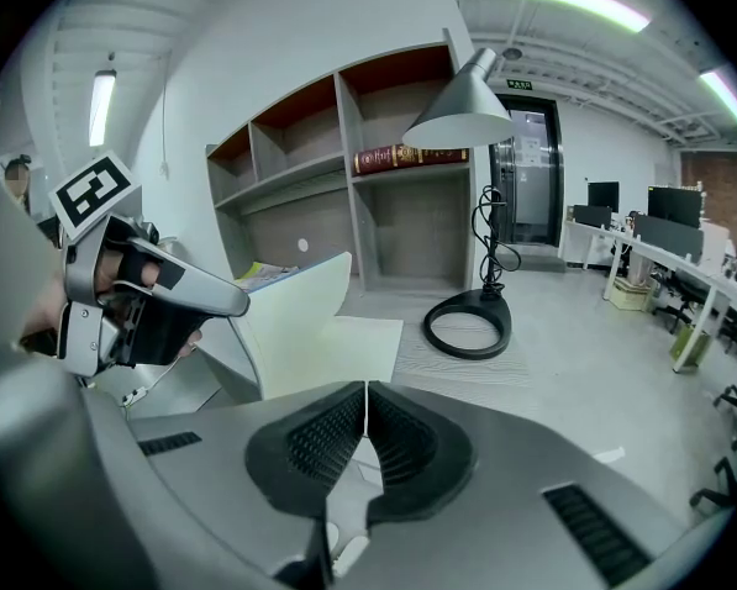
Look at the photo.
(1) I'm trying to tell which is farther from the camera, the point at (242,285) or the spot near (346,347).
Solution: The point at (242,285).
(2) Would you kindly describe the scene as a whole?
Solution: This is a wide, fisheye view of an office, with a gripper in the foreground and another hand-held gripper with a square black-and-white marker on the left. Between them, pale sheets stand open on a desk with grey shelving that holds some dark red books. Further back on the right are a dark-framed door and a long white table with monitors.
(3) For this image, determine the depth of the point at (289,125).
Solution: 46.3 cm.
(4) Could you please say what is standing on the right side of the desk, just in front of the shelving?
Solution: It is a desk lamp with a silver cone-shaped shade and a black ring-shaped base.
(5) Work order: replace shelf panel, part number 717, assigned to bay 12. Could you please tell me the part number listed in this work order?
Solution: 717
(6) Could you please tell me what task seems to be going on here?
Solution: Turning the pages of a book or folder
